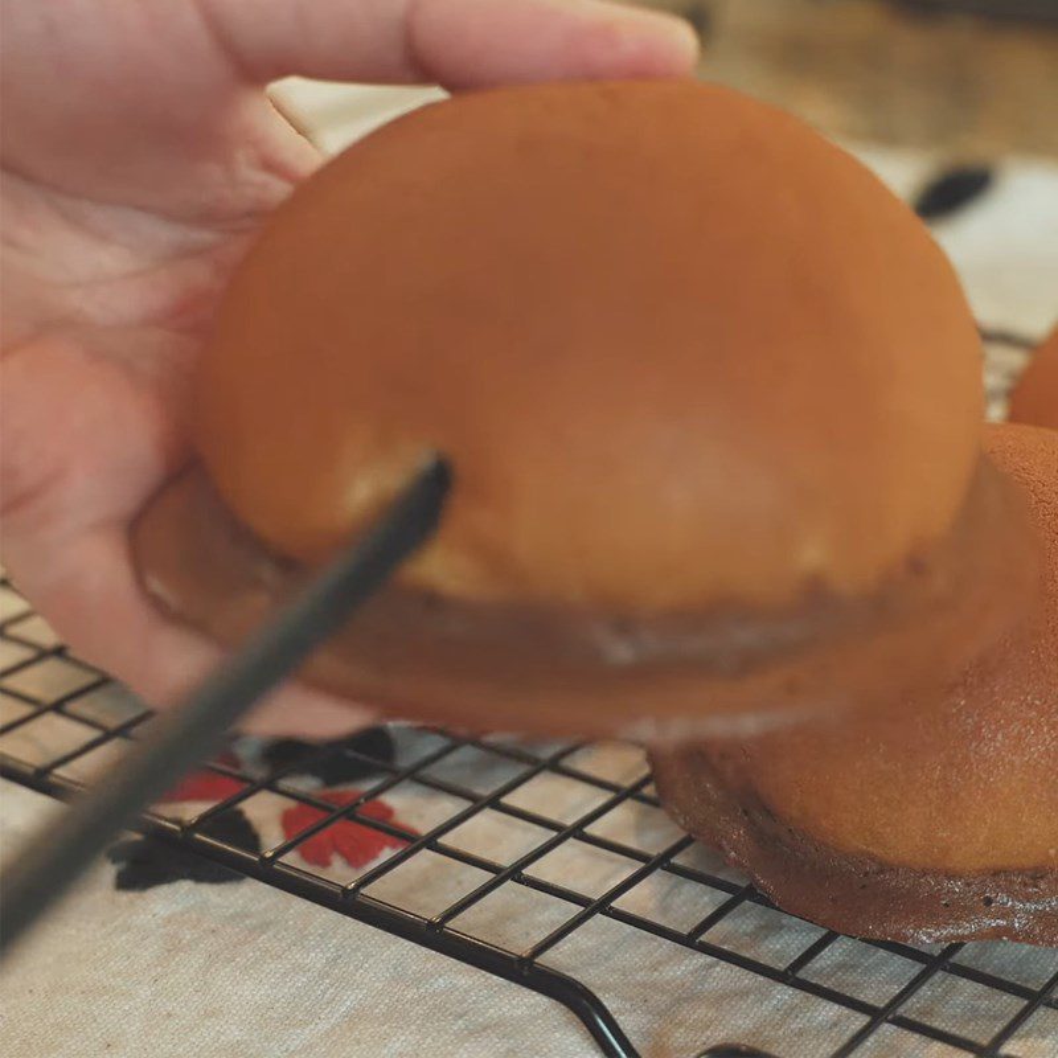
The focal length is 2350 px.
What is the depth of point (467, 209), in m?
0.304
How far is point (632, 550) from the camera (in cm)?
29.0
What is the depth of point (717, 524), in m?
0.290
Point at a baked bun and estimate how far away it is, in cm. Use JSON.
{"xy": [603, 411], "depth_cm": 29.1}
